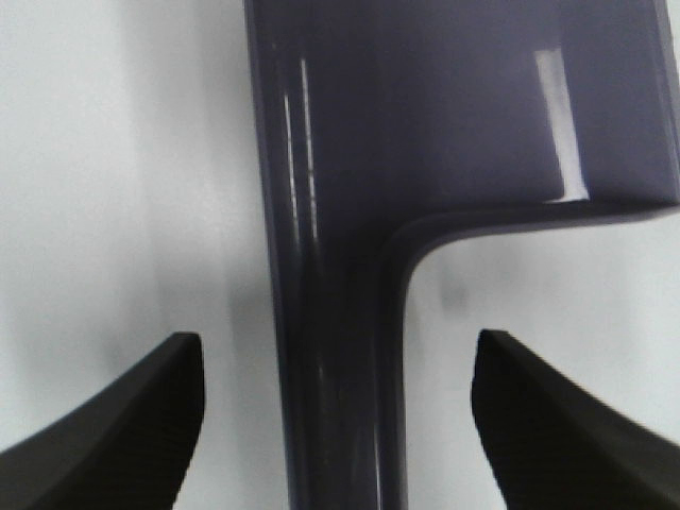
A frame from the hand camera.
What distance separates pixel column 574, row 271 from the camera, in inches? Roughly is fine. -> 6 inches.
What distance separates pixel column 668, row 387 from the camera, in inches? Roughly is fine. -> 6 inches.
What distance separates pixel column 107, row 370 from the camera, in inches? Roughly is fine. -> 6 inches.
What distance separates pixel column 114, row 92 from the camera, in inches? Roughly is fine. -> 5 inches.
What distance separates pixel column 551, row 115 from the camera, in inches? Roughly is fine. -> 6 inches.
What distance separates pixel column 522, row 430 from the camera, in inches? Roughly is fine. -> 4 inches.
